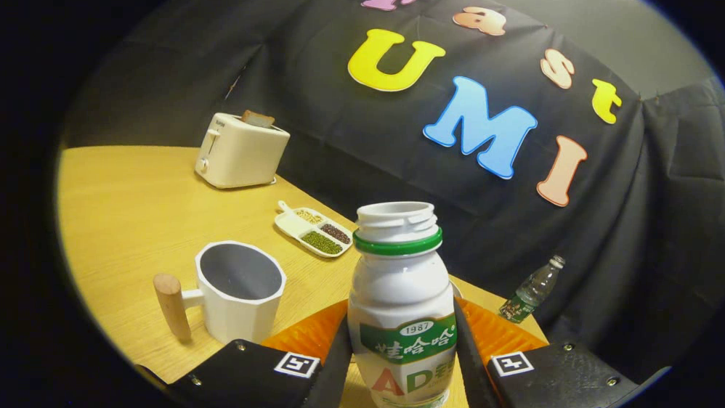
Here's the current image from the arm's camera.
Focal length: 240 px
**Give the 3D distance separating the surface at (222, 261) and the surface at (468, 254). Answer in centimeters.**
78.3 centimeters

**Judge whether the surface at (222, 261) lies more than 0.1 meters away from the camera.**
yes

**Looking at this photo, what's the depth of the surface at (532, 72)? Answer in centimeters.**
61.5 centimeters

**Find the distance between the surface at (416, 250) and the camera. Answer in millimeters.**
92 millimeters

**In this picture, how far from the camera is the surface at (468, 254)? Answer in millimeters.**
765 millimeters

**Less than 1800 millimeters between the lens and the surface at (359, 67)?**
yes

